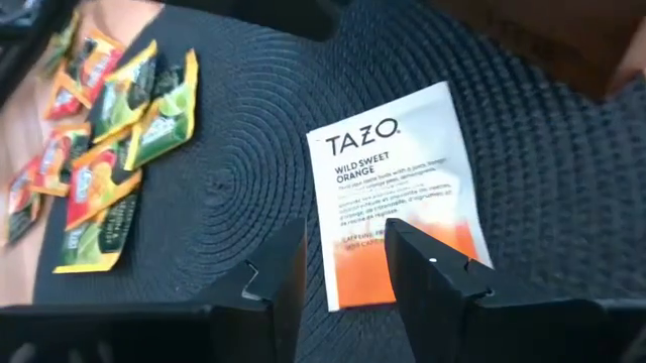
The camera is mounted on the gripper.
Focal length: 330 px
On the horizontal interval spanning the centers of the white-and-orange sachet @ (397, 206) and the black disc @ (232, 202), which end, left or right, is the white-and-orange sachet @ (397, 206) at?
right
From the viewpoint of someone facing the lens, which side is the black disc @ (232, 202) on when compared to the white-and-orange sachet @ (397, 206), left or right?
right
